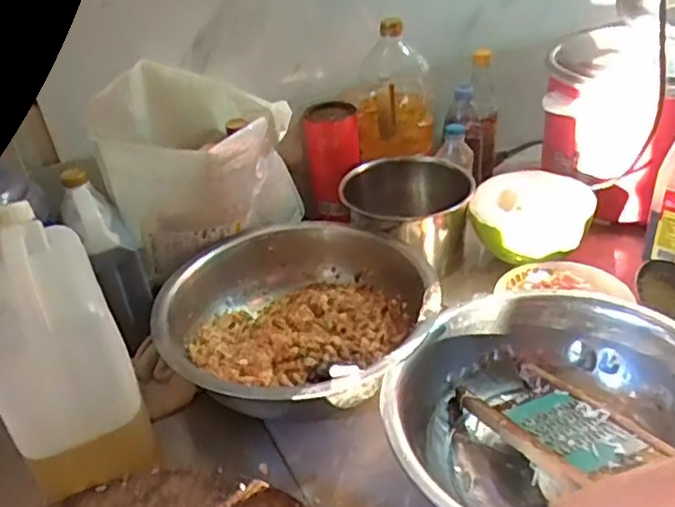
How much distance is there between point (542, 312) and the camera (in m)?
0.76

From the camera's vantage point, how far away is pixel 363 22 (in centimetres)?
126.9

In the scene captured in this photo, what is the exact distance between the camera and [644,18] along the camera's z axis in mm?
1065

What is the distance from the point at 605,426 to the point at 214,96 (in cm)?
67.9

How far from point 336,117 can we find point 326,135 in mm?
33

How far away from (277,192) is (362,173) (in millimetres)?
135

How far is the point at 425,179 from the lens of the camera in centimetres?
102.7

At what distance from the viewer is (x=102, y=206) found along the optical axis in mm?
827

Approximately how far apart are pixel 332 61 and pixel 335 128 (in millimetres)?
234

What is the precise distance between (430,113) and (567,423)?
0.64 m

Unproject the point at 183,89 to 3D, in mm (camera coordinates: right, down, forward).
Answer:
(-223, -237, 929)

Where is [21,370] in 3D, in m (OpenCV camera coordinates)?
(-0.272, 0.101, 0.552)

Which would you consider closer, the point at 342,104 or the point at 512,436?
the point at 512,436

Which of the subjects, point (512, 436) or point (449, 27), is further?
point (449, 27)

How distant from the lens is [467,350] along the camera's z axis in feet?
2.46

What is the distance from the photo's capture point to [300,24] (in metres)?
1.15

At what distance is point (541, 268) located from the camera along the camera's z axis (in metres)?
0.90

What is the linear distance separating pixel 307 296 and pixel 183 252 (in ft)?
0.62

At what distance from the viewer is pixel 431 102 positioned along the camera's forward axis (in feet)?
3.60

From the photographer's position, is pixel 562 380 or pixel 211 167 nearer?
pixel 562 380

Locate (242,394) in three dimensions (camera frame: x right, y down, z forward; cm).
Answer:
(-9.8, 14.5, 66.1)

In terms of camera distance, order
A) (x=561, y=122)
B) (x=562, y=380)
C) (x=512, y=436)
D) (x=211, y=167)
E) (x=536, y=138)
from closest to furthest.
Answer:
(x=512, y=436), (x=562, y=380), (x=211, y=167), (x=561, y=122), (x=536, y=138)

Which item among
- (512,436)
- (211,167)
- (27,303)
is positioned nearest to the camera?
(27,303)
